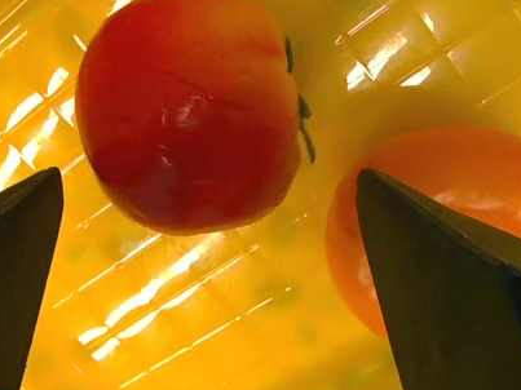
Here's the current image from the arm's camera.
Input: Sweeping your eyes across this photo in one direction, from which side, left or right, should you start so that the orange fruit at (500, 178) is seen before the red tomato at (186, 124)?
Output: Right.
Input: Which direction, as seen by the camera, would carry the red tomato at (186, 124) toward the orange fruit at (500, 178) rather than away from it: left or right?
Output: Right.
